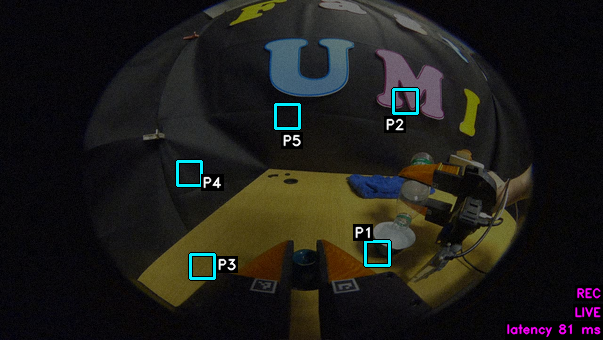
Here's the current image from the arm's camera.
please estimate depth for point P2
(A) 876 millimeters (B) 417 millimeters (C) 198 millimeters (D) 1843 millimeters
B
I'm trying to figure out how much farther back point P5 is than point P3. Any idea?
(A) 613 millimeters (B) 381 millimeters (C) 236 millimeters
B
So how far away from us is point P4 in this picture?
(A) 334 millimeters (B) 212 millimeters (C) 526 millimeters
C
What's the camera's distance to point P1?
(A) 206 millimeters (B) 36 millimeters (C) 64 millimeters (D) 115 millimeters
A
